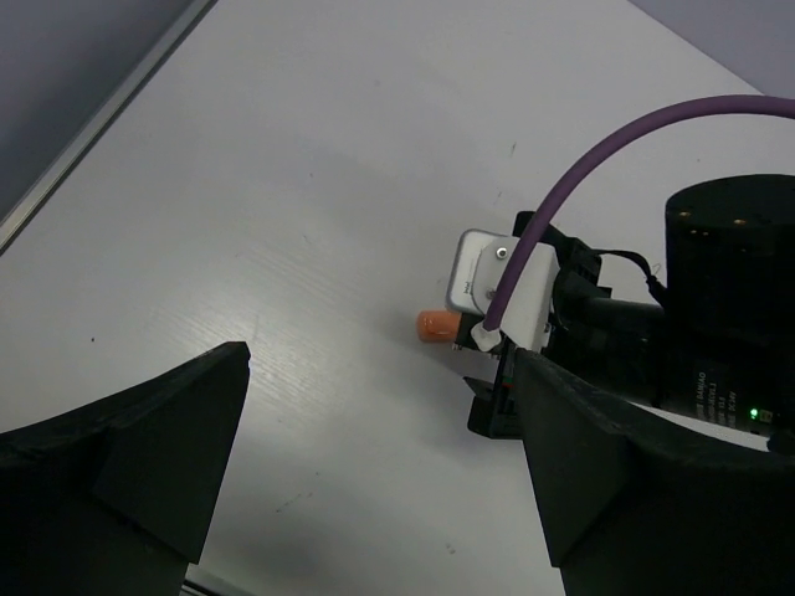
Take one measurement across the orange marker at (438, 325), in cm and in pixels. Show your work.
True size ≈ 2.5 cm
Edge pixels: (438, 311), (438, 342)
Size in pixels = 342 − 311 = 31 px
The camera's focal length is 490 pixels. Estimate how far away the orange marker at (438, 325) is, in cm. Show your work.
Distance = focal length × true size / size in pixels = 490 × 2.5 / 31 = 39.5 cm
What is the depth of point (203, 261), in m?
0.371
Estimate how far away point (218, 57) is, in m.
0.413
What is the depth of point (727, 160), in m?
0.539
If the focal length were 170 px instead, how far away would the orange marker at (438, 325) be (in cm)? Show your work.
Distance = focal length × true size / size in pixels = 170 × 2.5 / 31 = 13.7 cm
